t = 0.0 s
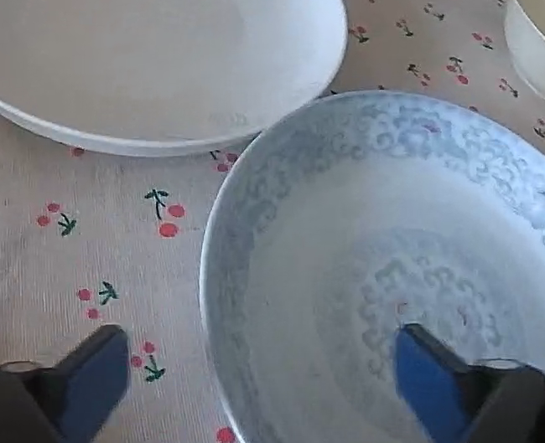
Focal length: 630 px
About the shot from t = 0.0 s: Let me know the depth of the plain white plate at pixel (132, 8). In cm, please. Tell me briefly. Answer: Its depth is about 25.5 centimetres.
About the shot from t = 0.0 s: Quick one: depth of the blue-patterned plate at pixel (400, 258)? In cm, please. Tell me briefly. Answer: Estimated at 22.0 centimetres.
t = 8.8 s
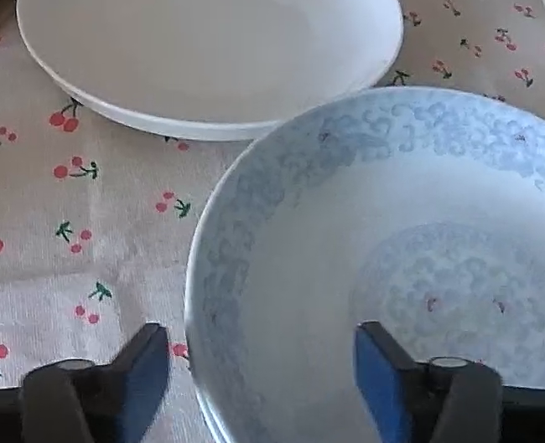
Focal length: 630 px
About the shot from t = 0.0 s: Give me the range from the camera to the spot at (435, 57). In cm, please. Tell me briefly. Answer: Somewhere near 30.0 centimetres.
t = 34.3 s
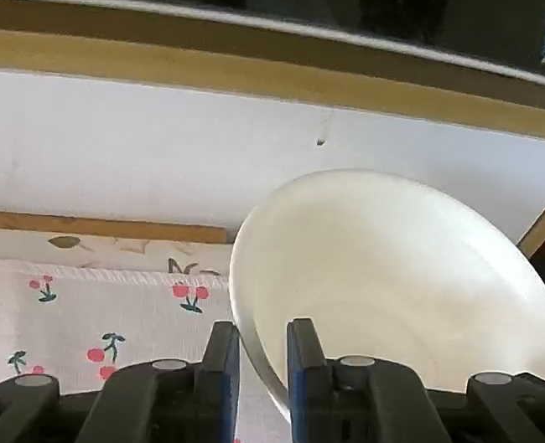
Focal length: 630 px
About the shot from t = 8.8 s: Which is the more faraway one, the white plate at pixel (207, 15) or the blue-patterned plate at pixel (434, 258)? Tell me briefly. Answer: The white plate is the more distant one.
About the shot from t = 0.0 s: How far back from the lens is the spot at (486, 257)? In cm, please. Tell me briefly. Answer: Roughly 23.3 centimetres from the viewpoint.
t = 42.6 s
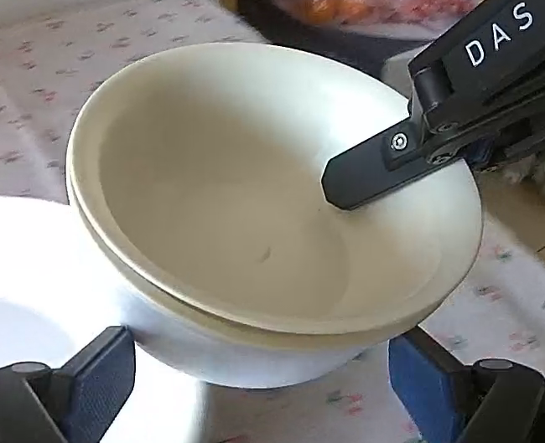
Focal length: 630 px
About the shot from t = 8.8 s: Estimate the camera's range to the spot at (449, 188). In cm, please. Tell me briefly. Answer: The spot at (449, 188) sits about 22.8 centimetres away.
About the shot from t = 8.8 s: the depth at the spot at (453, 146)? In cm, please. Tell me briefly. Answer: The spot at (453, 146) sits about 23.0 centimetres away.
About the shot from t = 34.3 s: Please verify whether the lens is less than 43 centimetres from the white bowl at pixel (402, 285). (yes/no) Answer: yes
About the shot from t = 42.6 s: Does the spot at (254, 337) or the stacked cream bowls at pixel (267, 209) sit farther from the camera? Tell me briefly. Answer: I'd go with the stacked cream bowls at pixel (267, 209).
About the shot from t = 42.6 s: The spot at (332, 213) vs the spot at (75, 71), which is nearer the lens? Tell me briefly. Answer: The spot at (332, 213) sits closer.
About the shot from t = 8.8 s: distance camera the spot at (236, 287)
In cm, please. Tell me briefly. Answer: About 18.7 centimetres.
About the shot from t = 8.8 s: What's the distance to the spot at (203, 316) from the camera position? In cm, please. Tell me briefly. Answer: Roughly 16.8 centimetres from the viewpoint.
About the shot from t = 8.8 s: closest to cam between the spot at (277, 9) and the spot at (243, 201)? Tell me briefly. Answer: The spot at (243, 201) is closer to the camera.
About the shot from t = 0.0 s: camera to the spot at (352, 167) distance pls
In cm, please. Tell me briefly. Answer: I'd say 23.0 centimetres.
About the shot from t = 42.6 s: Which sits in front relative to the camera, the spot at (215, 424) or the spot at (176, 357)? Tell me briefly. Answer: The nearer one is the spot at (176, 357).
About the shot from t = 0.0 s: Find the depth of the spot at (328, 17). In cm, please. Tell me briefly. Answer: It's 25.2 centimetres away.
